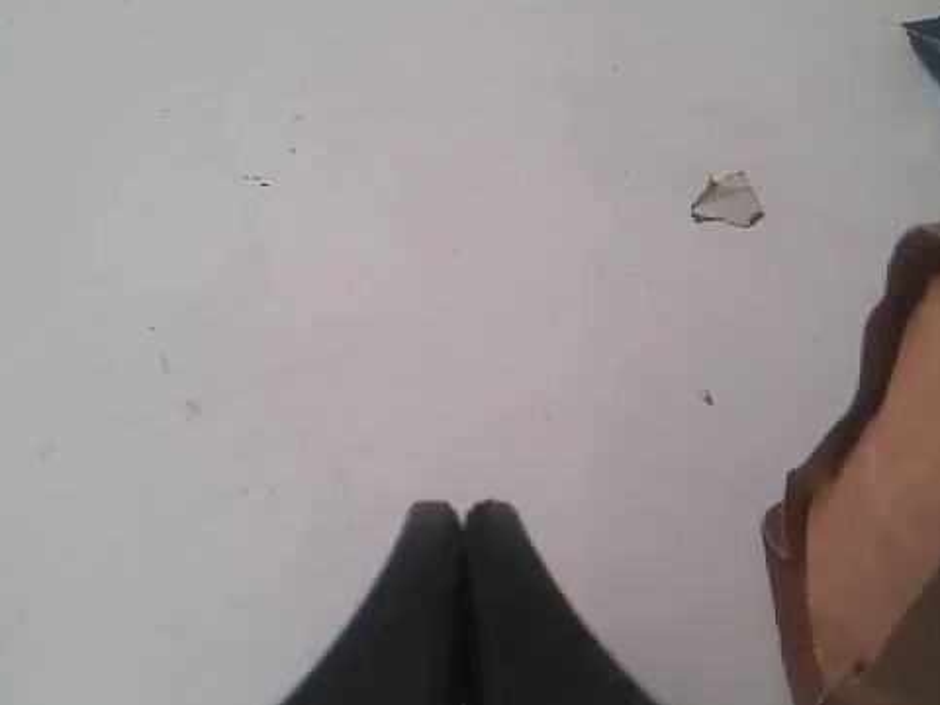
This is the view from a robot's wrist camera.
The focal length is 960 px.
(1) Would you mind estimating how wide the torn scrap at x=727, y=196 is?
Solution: 1.9 centimetres.
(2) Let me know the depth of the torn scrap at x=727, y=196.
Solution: 29.3 centimetres.
